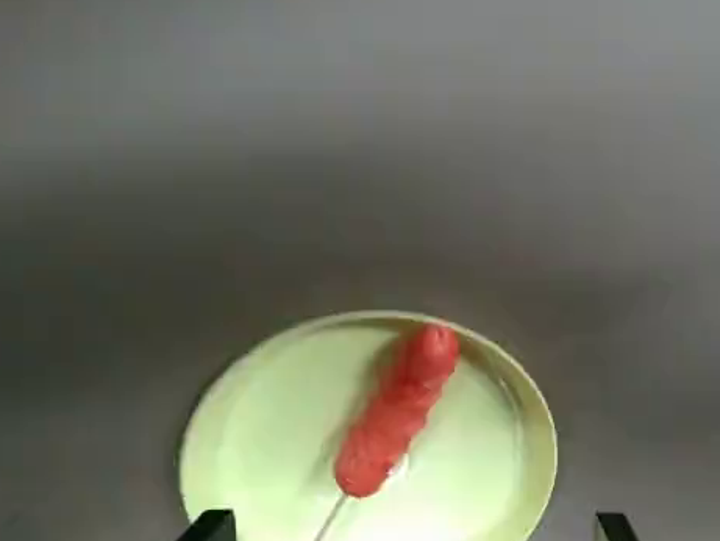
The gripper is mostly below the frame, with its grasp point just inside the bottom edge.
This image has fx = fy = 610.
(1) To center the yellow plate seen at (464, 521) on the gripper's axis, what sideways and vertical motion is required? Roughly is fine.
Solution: right by 1 centimetre, then down by 8 centimetres
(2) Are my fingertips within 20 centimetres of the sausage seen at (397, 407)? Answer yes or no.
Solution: yes
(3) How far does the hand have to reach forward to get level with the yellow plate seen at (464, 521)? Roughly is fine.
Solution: roughly 17 centimetres
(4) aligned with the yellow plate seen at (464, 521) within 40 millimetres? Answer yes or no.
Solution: no
